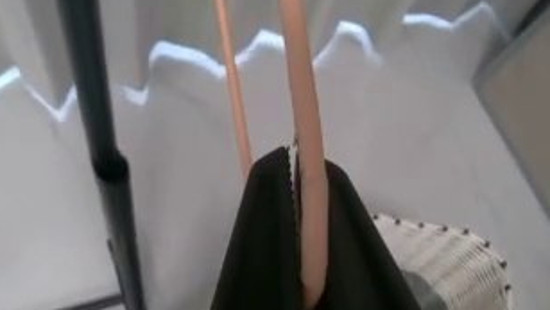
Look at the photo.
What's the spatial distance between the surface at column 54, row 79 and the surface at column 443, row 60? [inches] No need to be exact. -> ~37 inches
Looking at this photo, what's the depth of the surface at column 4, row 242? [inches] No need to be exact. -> ~43 inches
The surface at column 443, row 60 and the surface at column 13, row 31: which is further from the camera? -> the surface at column 443, row 60
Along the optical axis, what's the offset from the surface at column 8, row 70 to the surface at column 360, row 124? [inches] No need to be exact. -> ~7 inches
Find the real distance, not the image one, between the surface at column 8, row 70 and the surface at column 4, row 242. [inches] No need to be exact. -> ~15 inches
